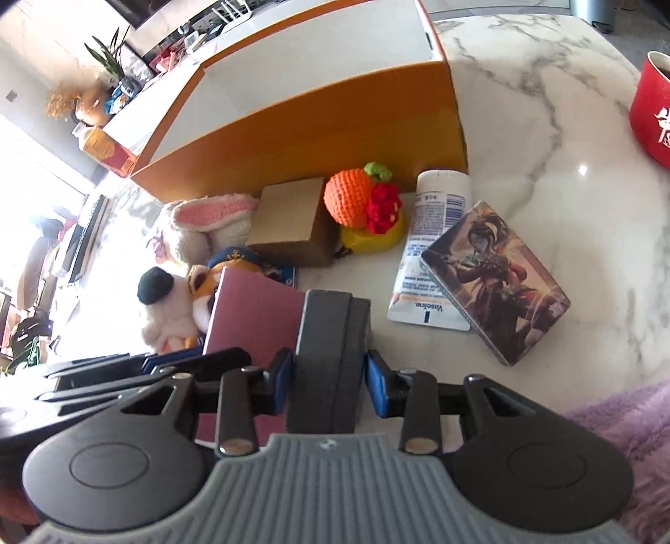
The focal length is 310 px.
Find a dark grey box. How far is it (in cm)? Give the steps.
Location: (331, 343)
Endpoints: (295, 359), (362, 369)
Span in the image = sqrt((362 - 295)**2 + (369 - 359)**2) = 68 px
Actual span ~ 2.8 cm
Distance from the camera = focal length * actual span / span in the image = 310 * 2.8 / 68 = 12.8 cm
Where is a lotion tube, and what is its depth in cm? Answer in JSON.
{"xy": [427, 224], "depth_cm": 20.6}
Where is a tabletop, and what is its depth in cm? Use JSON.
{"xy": [545, 138], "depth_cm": 21.1}
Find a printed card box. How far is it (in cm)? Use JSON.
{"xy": [498, 285], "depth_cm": 16.1}
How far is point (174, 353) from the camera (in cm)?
17.3
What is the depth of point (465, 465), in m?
0.049
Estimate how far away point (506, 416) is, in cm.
7.0
